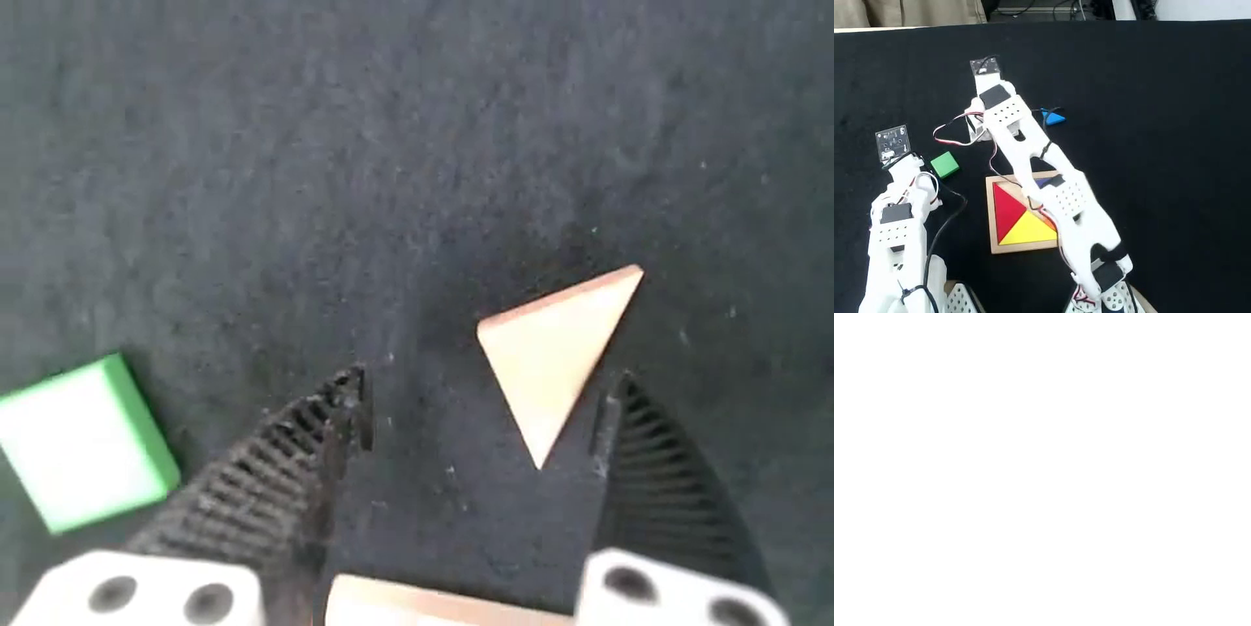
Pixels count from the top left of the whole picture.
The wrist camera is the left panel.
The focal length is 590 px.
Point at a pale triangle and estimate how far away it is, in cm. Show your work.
Location: (554, 352)
Endpoints: (492, 316), (592, 369)
Apparent size = √((592 - 492)² + (369 - 316)²) = 113 px
True size ≈ 2.5 cm
Depth = focal length × true size / apparent size = 590 × 2.5 / 113 = 13.1 cm
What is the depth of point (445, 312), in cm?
13.7
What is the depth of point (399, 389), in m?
0.144
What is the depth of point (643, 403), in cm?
11.2
